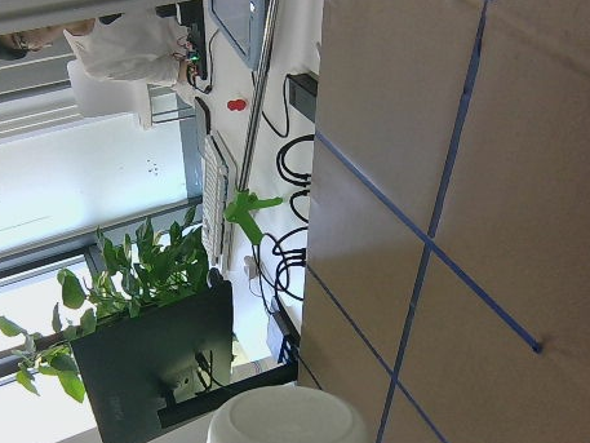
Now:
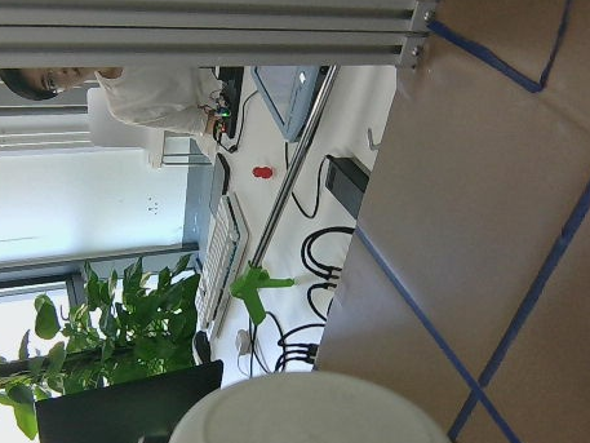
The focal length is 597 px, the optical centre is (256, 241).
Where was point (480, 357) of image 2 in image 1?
[426, 213]
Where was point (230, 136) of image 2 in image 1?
[203, 77]
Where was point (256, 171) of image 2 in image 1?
[230, 104]
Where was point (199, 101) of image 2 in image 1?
[170, 49]
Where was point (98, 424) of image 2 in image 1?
[131, 354]
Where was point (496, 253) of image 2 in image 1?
[421, 122]
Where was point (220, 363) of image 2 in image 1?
[228, 283]
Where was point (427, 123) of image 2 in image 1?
[352, 23]
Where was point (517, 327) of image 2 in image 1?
[446, 180]
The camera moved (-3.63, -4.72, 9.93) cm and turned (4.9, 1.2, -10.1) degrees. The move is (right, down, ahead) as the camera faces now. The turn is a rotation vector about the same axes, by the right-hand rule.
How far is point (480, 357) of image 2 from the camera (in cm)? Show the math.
Match in image 1: (426, 213)
Lens distortion: small
Corrected for the turn = (426, 213) rotated by (-4.9, -1.2, 10.1) degrees = (411, 293)
Shift in x = 411 - 480 = -69 px
Pixels from centre = 411 - 256 = 155 px
Depth = (focal length · move right - pixels from centre · move ahead) / shift = (597 · (-3.63) - 155 · 9.93) / (-69) = (-2167.11 - 1539.15) / (-69) = -3706.26 / (-69) = 53.7 cm
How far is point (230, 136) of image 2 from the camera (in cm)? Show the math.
Match in image 1: (203, 77)
Lens distortion: small
Corrected for the turn = (203, 77) rotated by (-4.9, -1.2, 10.1) degrees = (216, 123)
Shift in x = 216 - 230 = -14 px
Pixels from centre = 216 - 256 = -40 px
Depth = (focal length · move right - pixels from centre · move ahead) / shift = (597 · (-3.63) - (-40) · 9.93) / (-14) = (-2167.11 - (-397.2)) / (-14) = -1769.91 / (-14) = 126.4 cm
